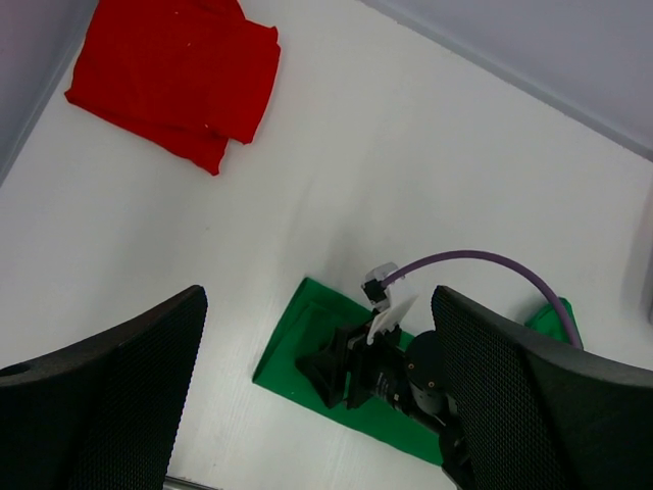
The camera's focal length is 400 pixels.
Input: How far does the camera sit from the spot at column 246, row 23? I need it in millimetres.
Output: 505 millimeters
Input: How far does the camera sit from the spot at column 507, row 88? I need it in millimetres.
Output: 648 millimeters
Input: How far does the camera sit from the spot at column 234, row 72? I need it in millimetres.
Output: 499 millimeters
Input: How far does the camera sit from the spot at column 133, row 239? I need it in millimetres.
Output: 486 millimeters
